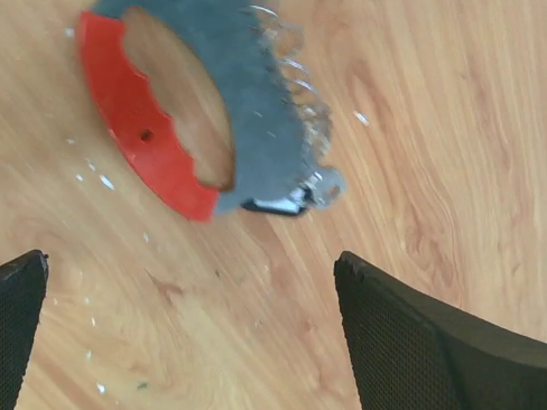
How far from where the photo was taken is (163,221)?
249 mm

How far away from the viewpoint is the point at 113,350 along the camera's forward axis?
263 millimetres

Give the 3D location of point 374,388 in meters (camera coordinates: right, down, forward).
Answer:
(0.024, 0.043, 0.119)

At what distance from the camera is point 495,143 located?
364mm

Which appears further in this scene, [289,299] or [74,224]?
[289,299]

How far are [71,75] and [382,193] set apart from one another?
0.677ft

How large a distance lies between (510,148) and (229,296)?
236 mm

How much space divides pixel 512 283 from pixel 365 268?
366mm

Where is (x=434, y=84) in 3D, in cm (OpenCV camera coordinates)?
(9.8, -7.5, 31.3)

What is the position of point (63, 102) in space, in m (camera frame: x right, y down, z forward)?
(-0.093, -0.045, 0.203)

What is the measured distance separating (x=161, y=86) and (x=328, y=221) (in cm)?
13.9

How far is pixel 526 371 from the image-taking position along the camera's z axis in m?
0.065

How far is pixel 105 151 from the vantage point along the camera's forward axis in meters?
0.221

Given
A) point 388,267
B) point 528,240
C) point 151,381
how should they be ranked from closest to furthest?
point 151,381
point 388,267
point 528,240

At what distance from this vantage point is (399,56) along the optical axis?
29.0 cm

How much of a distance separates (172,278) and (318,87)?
0.133m

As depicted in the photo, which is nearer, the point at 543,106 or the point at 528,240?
the point at 543,106

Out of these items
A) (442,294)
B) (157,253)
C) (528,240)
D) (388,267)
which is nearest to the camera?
(157,253)

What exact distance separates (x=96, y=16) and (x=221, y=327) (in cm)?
19.1

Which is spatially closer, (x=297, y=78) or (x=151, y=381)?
(x=297, y=78)

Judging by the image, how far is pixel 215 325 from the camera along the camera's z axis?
0.965 ft

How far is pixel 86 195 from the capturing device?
0.223 m

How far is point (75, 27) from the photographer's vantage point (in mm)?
195
